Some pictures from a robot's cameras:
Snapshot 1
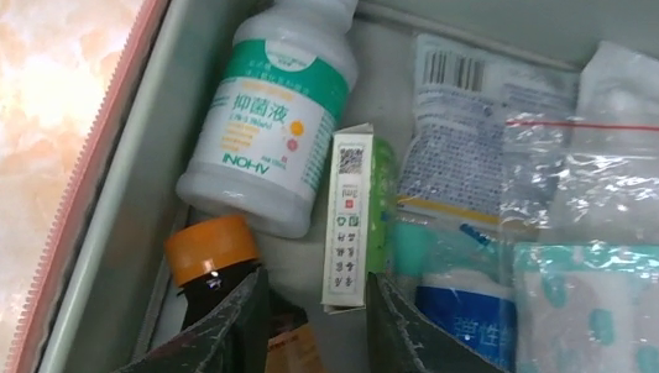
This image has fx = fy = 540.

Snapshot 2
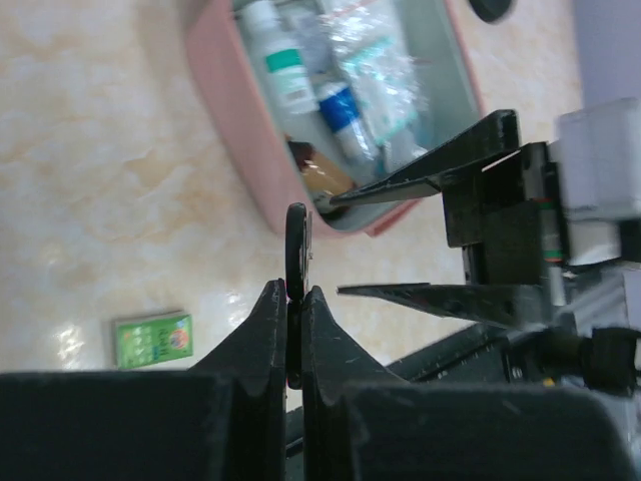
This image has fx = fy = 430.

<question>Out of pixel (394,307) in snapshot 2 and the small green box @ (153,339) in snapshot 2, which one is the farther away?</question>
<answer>Pixel (394,307) in snapshot 2.</answer>
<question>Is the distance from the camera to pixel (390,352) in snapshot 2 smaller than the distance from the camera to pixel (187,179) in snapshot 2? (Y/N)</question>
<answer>N.</answer>
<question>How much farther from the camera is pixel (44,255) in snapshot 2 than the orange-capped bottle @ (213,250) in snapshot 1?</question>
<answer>0.140 meters.</answer>
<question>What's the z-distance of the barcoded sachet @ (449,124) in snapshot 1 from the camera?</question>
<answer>Roughly 0.205 meters.</answer>
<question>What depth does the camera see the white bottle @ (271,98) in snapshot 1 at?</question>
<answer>Roughly 0.167 meters.</answer>
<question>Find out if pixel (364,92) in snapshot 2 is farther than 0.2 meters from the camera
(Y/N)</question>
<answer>Y.</answer>
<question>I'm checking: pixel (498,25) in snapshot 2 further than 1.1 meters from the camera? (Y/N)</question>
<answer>N.</answer>
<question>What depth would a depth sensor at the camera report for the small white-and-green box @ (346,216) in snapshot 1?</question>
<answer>Roughly 0.174 meters.</answer>
